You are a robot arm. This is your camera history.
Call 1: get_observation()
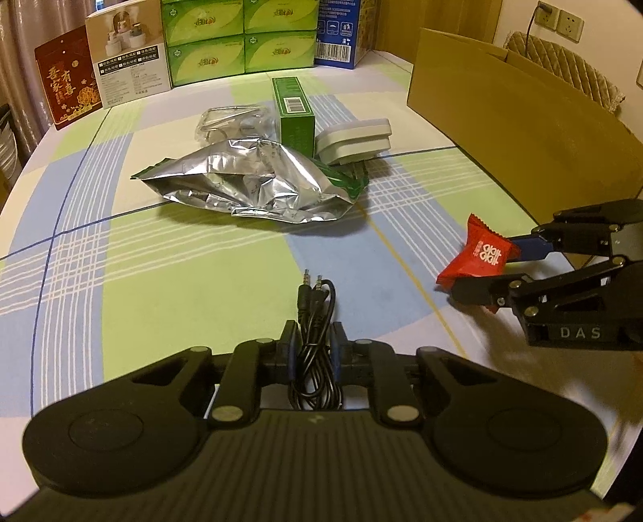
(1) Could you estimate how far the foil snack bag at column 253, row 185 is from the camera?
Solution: Approx. 215 millimetres
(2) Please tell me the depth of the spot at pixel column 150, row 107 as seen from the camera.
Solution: Approx. 366 millimetres
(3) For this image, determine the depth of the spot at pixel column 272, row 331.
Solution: Approx. 171 millimetres
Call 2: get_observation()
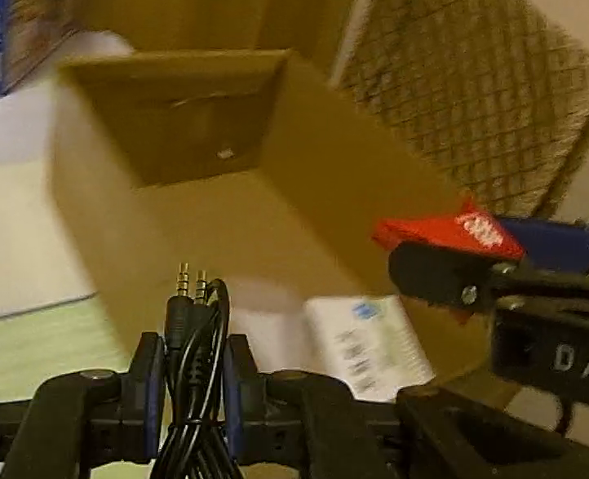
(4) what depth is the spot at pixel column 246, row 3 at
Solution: Approx. 886 millimetres
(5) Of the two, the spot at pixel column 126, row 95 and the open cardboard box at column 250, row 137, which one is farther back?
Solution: The open cardboard box at column 250, row 137
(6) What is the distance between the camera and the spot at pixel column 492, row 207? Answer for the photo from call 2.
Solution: Approx. 819 millimetres
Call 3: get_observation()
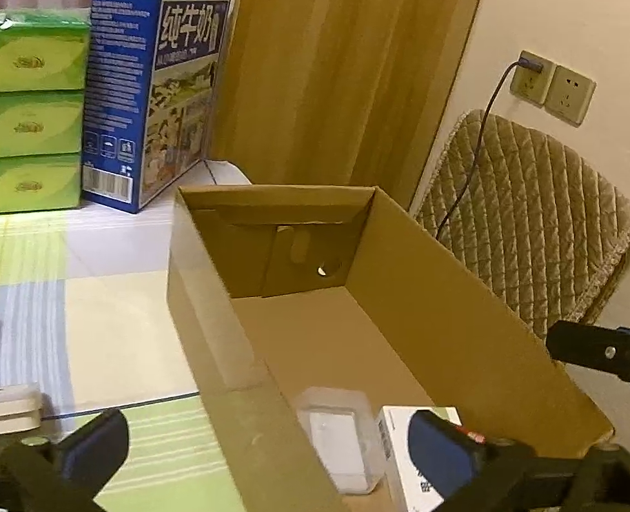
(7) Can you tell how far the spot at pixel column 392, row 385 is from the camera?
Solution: Approx. 441 millimetres
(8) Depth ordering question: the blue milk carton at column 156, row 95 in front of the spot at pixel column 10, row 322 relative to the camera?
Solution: No
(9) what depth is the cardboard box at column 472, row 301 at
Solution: Approx. 387 millimetres
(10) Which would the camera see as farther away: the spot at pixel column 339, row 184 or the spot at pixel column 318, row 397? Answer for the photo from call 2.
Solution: The spot at pixel column 339, row 184
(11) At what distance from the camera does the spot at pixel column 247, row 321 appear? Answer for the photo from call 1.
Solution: Approx. 175 millimetres
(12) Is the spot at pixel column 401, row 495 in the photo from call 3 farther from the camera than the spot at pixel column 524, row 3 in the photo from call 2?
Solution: No
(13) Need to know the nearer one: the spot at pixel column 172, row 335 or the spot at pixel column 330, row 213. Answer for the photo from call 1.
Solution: The spot at pixel column 172, row 335
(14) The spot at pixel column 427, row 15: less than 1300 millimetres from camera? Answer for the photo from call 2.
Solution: Yes
